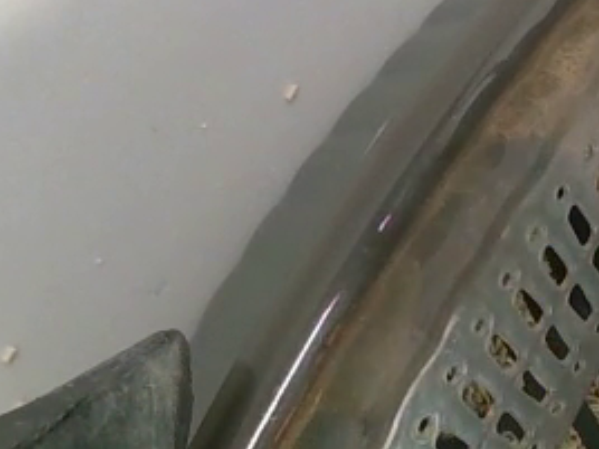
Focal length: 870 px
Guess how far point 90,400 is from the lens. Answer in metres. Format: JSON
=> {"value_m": 0.116}
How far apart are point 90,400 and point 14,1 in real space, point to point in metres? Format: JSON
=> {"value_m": 0.089}
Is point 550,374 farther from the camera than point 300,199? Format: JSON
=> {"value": false}
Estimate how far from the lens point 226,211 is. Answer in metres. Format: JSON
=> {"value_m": 0.205}
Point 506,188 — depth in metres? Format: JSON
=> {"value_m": 0.151}
